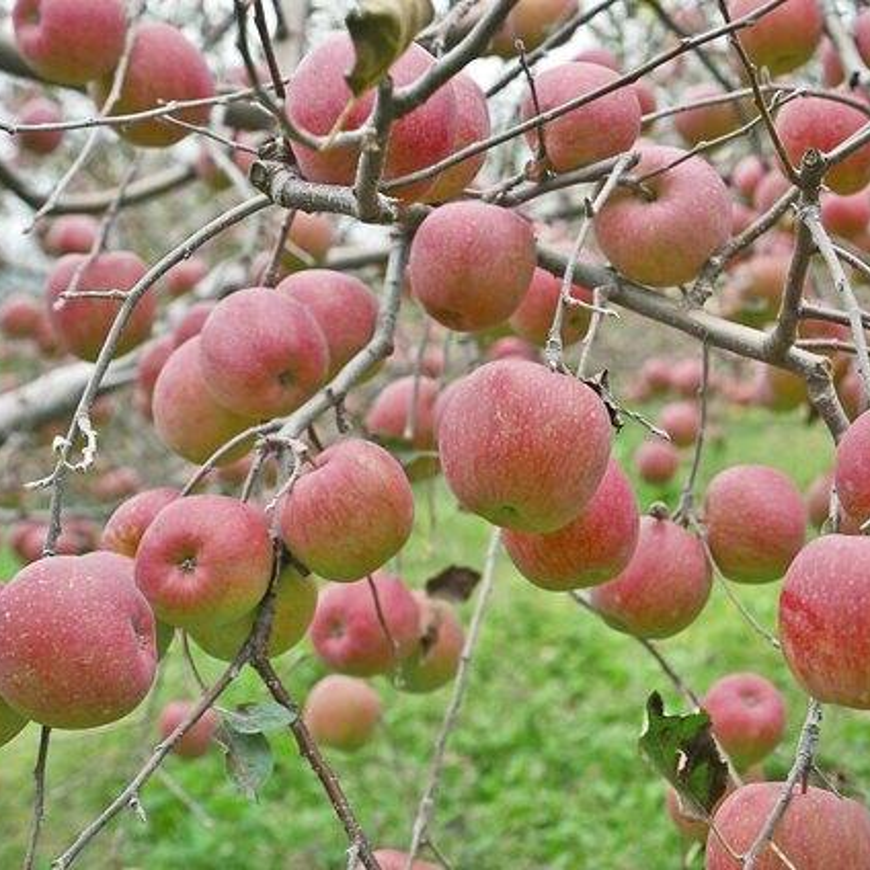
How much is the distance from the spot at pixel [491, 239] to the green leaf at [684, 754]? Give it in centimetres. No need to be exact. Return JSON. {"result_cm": 26}
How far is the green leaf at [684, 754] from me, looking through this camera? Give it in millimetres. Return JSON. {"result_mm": 899}
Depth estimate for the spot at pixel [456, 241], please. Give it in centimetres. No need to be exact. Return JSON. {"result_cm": 87}
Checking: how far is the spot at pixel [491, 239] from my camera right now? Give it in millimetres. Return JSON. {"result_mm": 871}
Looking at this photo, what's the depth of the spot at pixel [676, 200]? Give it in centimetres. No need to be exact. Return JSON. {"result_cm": 92}
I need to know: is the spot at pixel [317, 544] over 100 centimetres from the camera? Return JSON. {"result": false}
